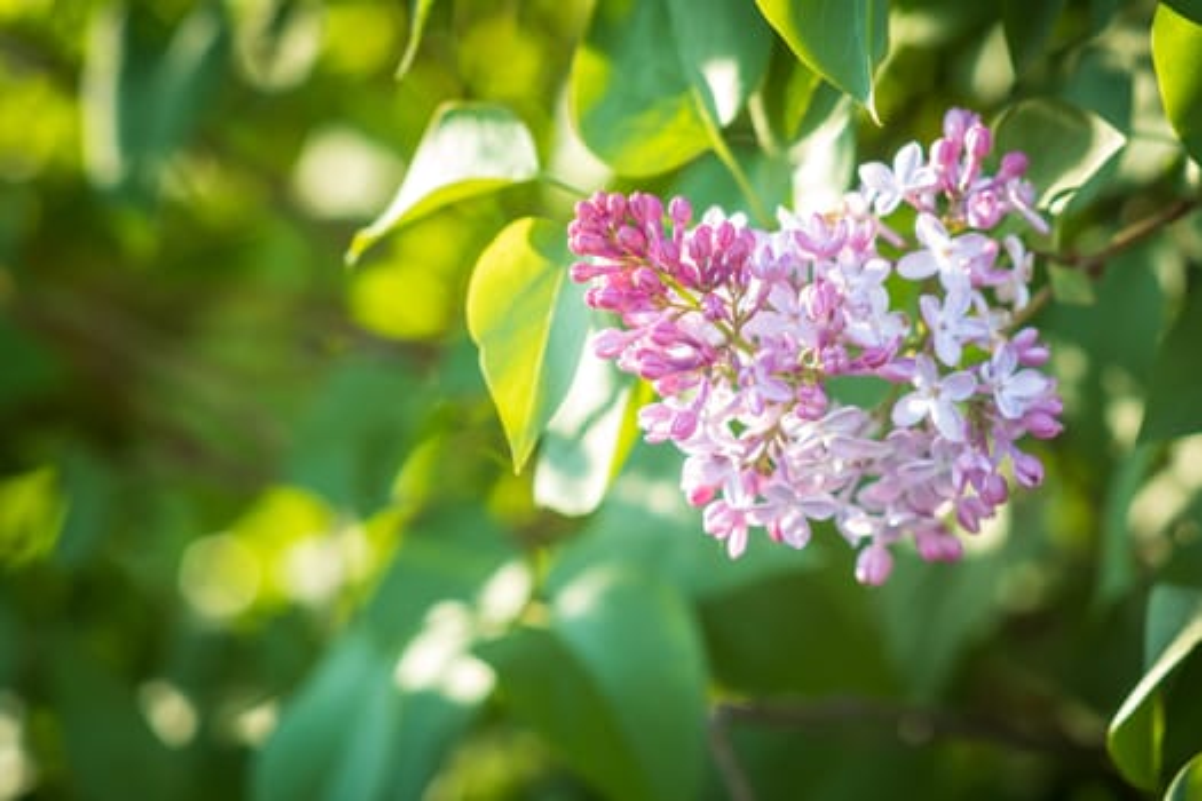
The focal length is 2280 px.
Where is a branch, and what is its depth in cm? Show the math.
Pixel: (1106, 250)
Edges: (1013, 323), (1200, 197)
Apparent span = √((1200 − 1013)² + (323 − 197)²) = 225 px
Real span ≈ 4.6 cm
Distance = focal length × real span ÷ apparent span = 2280 × 4.6 ÷ 225 = 46.6 cm
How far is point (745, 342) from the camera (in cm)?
42.0
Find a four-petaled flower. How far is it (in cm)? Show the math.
Pixel: (935, 399)
Edges: (894, 408), (976, 387)
Apparent span = √((976 − 894)² + (408 − 387)²) = 85 px
Real span ≈ 1.5 cm
Distance = focal length × real span ÷ apparent span = 2280 × 1.5 ÷ 85 = 40.2 cm
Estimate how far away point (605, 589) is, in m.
0.605
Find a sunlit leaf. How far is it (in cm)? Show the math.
Pixel: (527, 328)
Edges: (520, 468), (527, 218)
Apparent span = √((527 − 520)² + (468 − 218)²) = 250 px
Real span ≈ 4.8 cm
Distance = focal length × real span ÷ apparent span = 2280 × 4.8 ÷ 250 = 43.8 cm
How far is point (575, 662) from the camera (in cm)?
58.5
